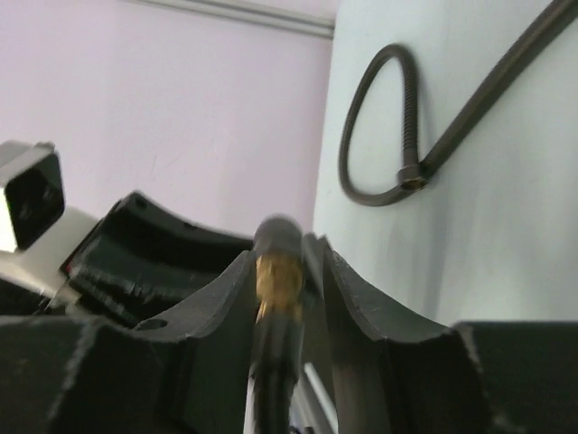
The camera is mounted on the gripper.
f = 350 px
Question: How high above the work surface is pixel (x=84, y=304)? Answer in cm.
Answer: 22.7

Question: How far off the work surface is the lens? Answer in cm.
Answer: 15.5

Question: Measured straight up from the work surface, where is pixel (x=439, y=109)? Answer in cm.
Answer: 0.0

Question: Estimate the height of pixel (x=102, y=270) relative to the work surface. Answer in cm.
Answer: 21.6

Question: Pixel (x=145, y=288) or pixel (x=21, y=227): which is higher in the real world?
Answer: pixel (x=21, y=227)

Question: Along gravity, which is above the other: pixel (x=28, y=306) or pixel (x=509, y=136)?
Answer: pixel (x=28, y=306)

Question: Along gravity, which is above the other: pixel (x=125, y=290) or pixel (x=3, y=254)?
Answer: pixel (x=3, y=254)

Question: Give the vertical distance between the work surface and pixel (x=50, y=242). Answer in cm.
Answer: 25.1

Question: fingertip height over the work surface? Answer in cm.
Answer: 13.1

